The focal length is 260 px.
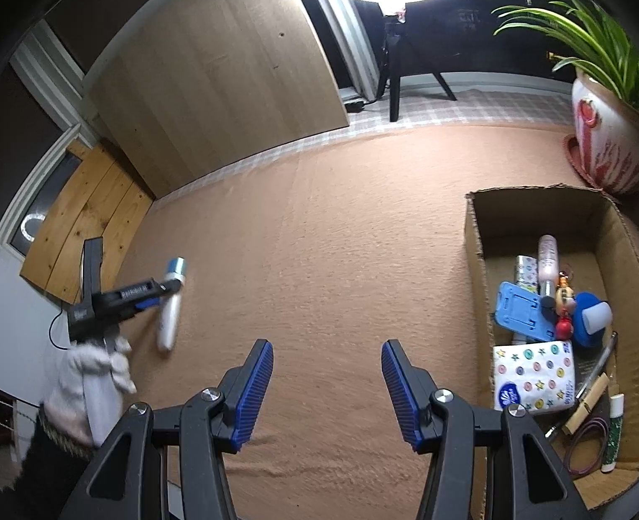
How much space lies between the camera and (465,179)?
0.268 m

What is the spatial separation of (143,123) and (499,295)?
28.12 inches

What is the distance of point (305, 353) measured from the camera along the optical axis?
23.5 cm

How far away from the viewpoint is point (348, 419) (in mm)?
187

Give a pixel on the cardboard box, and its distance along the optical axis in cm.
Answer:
(476, 256), 17.0 cm

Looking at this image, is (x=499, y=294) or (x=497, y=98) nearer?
(x=499, y=294)

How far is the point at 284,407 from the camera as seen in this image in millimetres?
213

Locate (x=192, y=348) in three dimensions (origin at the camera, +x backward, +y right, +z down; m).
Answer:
(-0.293, -0.167, 0.112)

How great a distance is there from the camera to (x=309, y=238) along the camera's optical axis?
30.9cm

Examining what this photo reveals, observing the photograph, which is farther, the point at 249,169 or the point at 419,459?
the point at 249,169

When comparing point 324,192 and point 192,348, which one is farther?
point 324,192

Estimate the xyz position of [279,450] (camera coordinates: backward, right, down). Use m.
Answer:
(-0.190, -0.038, 0.176)

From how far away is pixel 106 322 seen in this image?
210 millimetres

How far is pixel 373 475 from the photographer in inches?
5.99

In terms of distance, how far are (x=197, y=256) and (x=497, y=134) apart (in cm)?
51.0

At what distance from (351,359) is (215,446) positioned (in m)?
0.176

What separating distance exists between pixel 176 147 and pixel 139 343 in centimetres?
42.7

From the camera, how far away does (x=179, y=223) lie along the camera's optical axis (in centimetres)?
47.6
